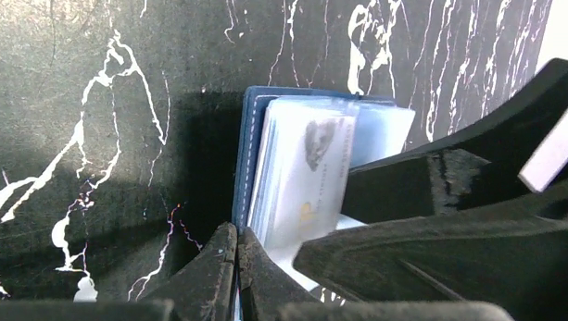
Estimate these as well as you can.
The surface at 378,34 is at a depth of 25.4 centimetres.
Seen from the camera, of the surface at 460,203 and the surface at 449,83 the further one is the surface at 449,83.
The surface at 232,269 lies at roughly 11.3 centimetres from the camera.
Between the surface at 378,34 and the surface at 355,46, the distance is 2.7 centimetres.
The distance from the camera to the surface at 355,46 is 23.6 centimetres.
Measured from the camera, the surface at 14,91 is 10.3 centimetres away.
